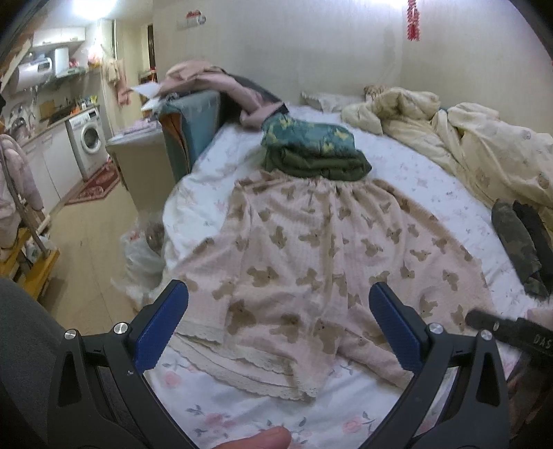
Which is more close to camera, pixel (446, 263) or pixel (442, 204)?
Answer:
pixel (446, 263)
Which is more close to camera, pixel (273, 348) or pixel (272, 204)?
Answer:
pixel (273, 348)
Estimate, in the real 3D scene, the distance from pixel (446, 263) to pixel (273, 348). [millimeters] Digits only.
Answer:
360
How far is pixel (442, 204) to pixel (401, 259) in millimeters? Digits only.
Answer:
303
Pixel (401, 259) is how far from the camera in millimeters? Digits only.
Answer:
330
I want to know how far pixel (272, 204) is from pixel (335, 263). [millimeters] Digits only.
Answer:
202
